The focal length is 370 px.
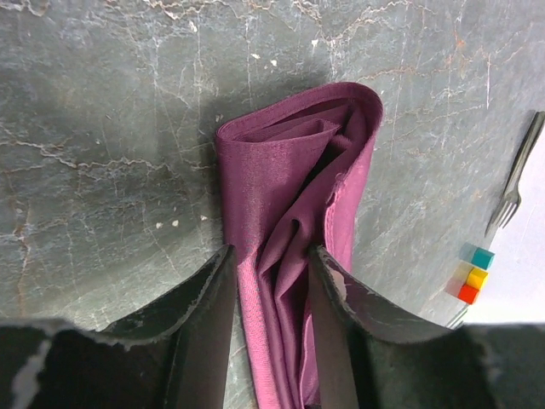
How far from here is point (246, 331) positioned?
196 millimetres

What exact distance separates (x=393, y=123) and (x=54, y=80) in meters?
0.203

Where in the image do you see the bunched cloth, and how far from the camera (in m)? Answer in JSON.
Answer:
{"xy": [293, 179], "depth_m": 0.154}

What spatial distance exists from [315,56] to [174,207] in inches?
3.69

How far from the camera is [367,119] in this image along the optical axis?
171mm

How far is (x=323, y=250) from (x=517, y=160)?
0.576m

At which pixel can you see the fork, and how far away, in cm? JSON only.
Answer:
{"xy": [515, 181], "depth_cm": 59.6}

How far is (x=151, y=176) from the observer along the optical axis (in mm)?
132

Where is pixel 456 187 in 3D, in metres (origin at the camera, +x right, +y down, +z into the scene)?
(0.200, -0.019, 0.399)

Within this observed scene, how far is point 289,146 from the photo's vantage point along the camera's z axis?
14.5 centimetres

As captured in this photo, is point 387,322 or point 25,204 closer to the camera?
point 387,322

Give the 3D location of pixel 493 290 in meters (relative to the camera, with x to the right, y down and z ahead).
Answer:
(0.446, 0.173, 0.733)

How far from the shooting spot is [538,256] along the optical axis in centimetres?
67.2

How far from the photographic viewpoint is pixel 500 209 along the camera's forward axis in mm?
609

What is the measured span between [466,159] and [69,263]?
38.5 centimetres

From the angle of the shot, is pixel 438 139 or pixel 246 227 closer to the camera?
pixel 246 227

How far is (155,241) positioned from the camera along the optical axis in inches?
5.66

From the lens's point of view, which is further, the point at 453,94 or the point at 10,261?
the point at 453,94

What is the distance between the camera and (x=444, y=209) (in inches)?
15.65
